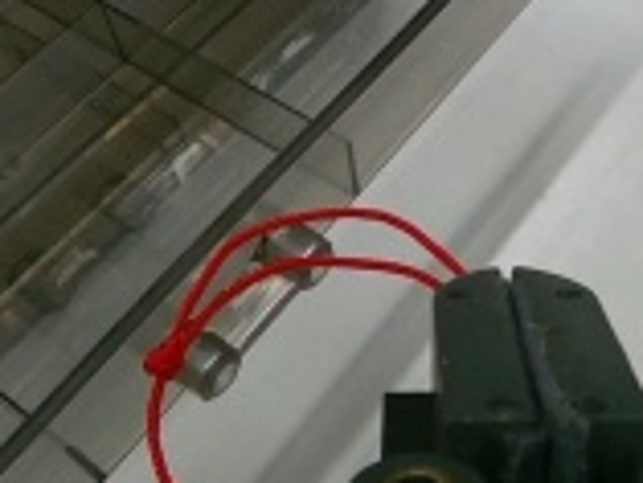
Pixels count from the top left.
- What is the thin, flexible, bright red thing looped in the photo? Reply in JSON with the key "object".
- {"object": "cord"}
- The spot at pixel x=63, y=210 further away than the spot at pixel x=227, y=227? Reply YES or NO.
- YES
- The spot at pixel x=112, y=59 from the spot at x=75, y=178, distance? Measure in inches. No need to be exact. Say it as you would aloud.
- one inch
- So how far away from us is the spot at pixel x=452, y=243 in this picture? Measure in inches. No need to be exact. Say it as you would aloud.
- eight inches
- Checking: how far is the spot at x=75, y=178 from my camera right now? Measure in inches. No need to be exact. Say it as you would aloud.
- eight inches
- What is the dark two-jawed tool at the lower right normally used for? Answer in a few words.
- Gripping and holding things
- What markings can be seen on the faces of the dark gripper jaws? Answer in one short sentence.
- The jaws have small, round, dark spots on them.
